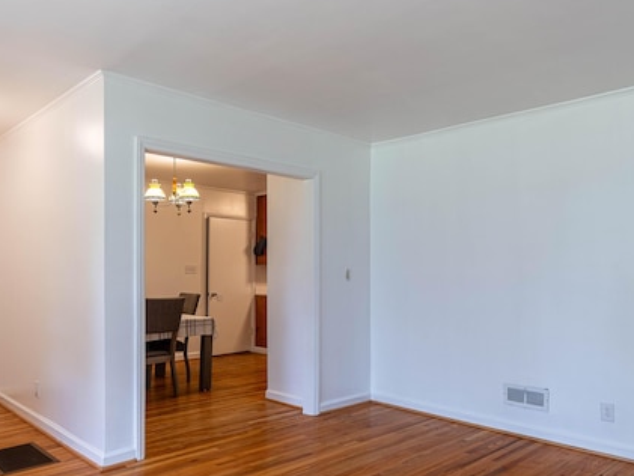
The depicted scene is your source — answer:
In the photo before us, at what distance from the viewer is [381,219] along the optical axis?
16.9 ft

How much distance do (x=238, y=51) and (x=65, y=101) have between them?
1.55m

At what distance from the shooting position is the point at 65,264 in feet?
12.4

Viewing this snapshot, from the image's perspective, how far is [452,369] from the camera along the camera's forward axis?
14.9ft

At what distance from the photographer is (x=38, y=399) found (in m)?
4.16

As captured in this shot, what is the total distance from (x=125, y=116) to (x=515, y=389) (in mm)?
3477

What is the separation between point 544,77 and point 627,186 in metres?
0.95

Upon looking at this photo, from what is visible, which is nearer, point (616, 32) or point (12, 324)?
point (616, 32)

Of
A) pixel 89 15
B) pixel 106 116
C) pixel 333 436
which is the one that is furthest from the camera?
pixel 333 436

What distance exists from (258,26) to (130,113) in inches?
46.9

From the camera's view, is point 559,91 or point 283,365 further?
point 283,365

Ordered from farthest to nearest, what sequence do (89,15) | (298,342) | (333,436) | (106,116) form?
(298,342) → (333,436) → (106,116) → (89,15)

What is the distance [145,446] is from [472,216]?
10.2ft

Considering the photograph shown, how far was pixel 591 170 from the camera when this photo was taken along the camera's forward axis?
386 centimetres

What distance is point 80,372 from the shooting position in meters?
3.58

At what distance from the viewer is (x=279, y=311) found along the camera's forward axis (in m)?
5.12

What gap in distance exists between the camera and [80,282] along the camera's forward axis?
3582mm

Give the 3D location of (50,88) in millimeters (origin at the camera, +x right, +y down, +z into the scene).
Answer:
(-1845, -1032, 3696)

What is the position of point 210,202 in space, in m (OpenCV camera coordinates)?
(-1.58, -0.51, 7.86)

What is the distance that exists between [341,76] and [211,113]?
1057mm

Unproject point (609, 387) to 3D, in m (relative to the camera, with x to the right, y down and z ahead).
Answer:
(2.01, 1.03, 3.67)

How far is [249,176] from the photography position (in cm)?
711

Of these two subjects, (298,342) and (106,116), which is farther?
(298,342)
